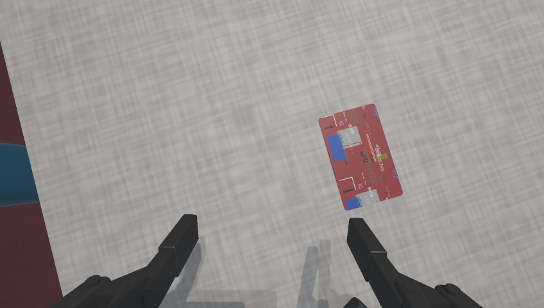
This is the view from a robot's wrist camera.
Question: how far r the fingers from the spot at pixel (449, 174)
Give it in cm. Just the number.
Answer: 17

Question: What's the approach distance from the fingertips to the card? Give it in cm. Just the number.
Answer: 8

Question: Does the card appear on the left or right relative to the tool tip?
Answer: right

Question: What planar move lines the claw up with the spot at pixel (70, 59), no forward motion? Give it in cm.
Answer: left by 19 and up by 11

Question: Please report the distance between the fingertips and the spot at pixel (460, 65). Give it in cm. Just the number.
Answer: 23

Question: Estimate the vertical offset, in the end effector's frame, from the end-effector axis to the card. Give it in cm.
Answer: up by 2

